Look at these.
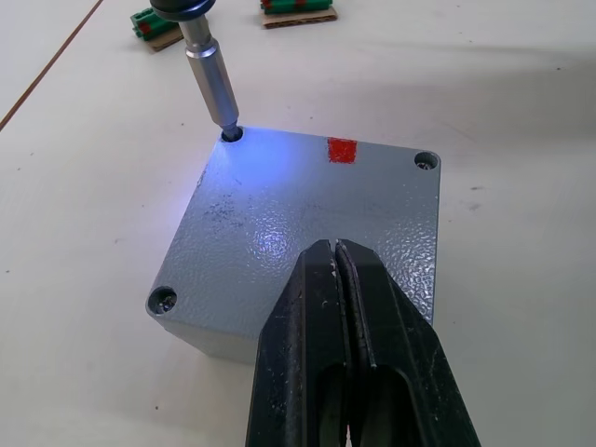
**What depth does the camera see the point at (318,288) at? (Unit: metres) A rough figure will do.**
0.07 meters

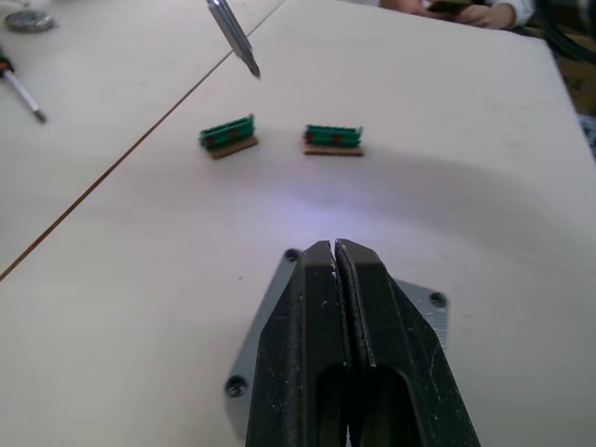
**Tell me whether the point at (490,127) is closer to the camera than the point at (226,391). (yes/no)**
No

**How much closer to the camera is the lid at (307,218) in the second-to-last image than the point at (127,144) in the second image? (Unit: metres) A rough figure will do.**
0.19 meters

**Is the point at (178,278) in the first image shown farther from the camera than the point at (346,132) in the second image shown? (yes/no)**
No

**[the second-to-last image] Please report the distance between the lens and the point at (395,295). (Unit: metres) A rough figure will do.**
0.07 meters

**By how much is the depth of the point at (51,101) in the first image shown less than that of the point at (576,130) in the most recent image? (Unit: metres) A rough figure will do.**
0.16 meters

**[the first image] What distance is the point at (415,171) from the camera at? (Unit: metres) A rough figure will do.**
0.12 meters

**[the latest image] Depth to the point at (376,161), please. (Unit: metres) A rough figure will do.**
0.31 meters

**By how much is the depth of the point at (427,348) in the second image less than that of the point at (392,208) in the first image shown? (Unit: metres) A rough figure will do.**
0.05 meters

